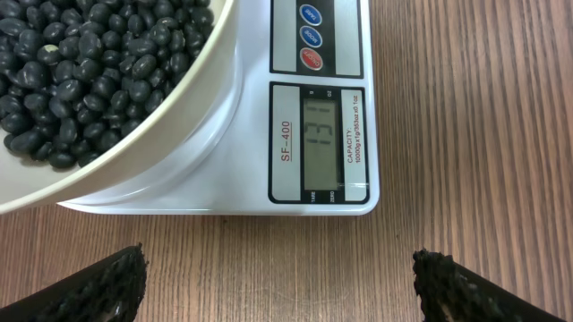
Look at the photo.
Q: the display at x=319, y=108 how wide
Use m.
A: 0.019 m
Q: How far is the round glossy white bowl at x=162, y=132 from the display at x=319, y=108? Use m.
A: 0.101 m
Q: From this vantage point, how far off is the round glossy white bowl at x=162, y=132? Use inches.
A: 3.2 in
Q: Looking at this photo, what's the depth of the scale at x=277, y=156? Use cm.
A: 15.6 cm
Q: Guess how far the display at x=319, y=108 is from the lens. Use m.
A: 0.164 m
